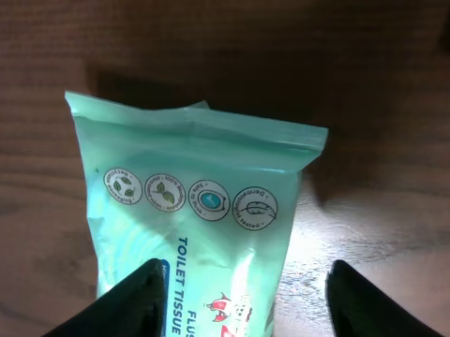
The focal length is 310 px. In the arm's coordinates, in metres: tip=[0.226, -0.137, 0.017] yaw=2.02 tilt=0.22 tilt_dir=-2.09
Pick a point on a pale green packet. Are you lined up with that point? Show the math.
Pale green packet: pixel (192, 168)
Spot straight below the gripper: (246, 259)
Error right in the picture ≈ -0.018 m
Error up in the picture ≈ 0.032 m
Picture right, in the arm's axes = (cos(yaw), sin(yaw)) = (cos(2.02), sin(2.02)) = (-0.434, 0.901)
Picture up, in the arm's axes = (-sin(yaw), cos(yaw)) = (-0.901, -0.434)
Move = error right × picture right + error up × picture up = -0.018 × (-0.434, 0.901) + 0.032 × (-0.901, -0.434) = (-0.021, -0.030) m
New position = tip + move = (0.226, -0.137) + (-0.021, -0.030) = (0.205, -0.167) m
Distance to move = √((-0.021)² + (-0.030)²) = 0.037 m
Lined up (within 0.02 m)? 0.037 ≥ 0.02, so no
